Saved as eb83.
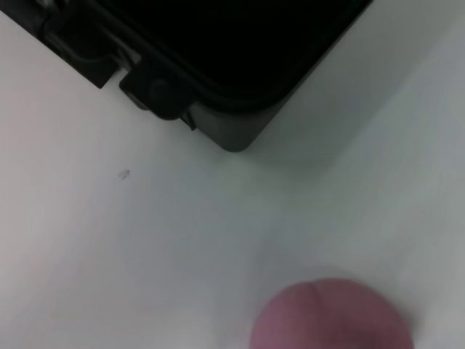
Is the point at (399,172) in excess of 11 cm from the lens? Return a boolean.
true
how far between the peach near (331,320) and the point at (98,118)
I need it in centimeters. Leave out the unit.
14.2
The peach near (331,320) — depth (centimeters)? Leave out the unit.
19.7
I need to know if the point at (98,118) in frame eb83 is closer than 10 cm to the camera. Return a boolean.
false
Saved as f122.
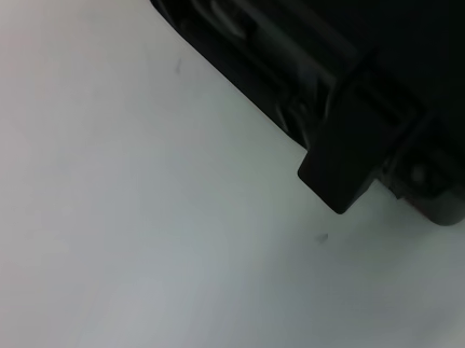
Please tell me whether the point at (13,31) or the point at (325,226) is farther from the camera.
point at (13,31)
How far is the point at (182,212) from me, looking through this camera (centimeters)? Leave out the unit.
33.1
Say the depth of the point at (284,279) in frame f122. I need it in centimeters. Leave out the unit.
31.8
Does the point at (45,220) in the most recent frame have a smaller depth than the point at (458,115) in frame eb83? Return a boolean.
false
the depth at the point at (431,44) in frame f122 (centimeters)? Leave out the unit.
21.5
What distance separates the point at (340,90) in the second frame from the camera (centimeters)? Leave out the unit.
22.0
